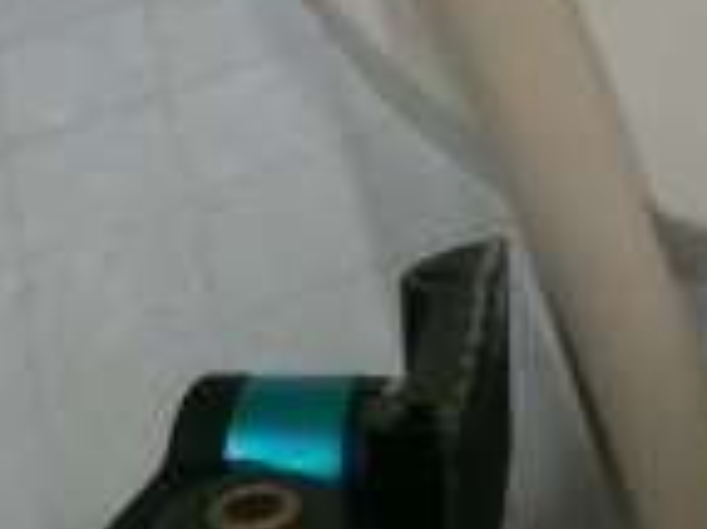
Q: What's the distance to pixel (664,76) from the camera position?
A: Somewhere near 12.4 cm.
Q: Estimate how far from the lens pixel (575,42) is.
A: Roughly 12.7 cm.
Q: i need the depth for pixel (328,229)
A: 14.0 cm from the camera.
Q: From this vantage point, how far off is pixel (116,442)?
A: Its depth is about 13.4 cm.
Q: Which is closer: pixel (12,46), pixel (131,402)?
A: Going with pixel (131,402).
